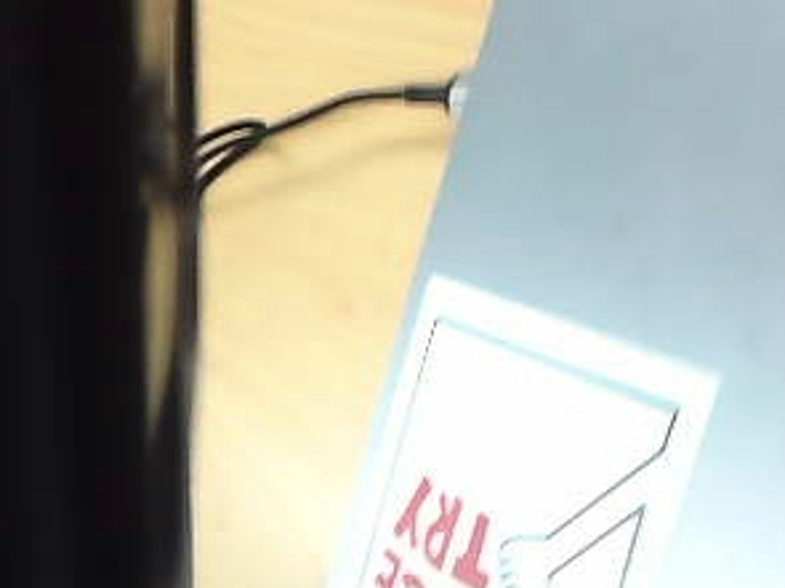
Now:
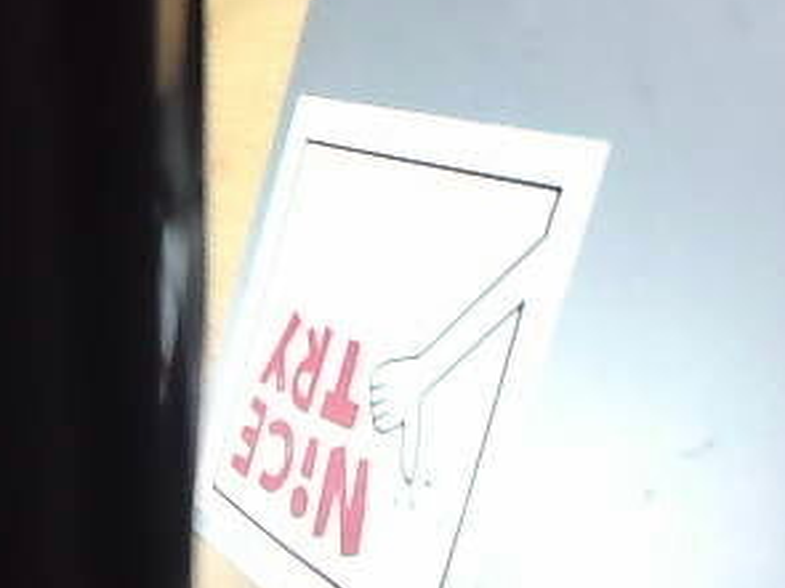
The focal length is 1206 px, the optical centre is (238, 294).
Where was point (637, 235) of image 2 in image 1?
[747, 466]
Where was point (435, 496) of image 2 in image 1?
out of view
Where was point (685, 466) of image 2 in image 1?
out of view
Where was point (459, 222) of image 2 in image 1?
[583, 422]
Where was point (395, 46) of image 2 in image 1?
[521, 247]
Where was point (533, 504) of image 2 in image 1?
out of view
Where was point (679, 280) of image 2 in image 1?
out of view
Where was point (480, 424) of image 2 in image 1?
out of view
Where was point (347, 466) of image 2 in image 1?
out of view
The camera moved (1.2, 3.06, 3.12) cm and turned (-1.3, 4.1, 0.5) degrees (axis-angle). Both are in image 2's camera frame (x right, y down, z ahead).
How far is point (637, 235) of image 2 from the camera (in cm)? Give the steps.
In image 1: (747, 466)
Lens distortion: small
Corrected for the turn = (747, 466) rotated by (1.3, -4.1, -0.5) degrees = (648, 430)
Shift in y = 430 - 235 = 195 px
Pixels from centre = 430 - 294 = 136 px
Depth = (focal length * move down - pixels from centre * move ahead) / shift = (1206 * 3.06 - 136 * 3.12) / 195 = (3690.36 - 424.32) / 195 = 3266.04 / 195 = 16.7 cm
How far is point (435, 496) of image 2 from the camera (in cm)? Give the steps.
In image 1: out of view, so can't triangulate
Estimated depth ~ 19.6 cm
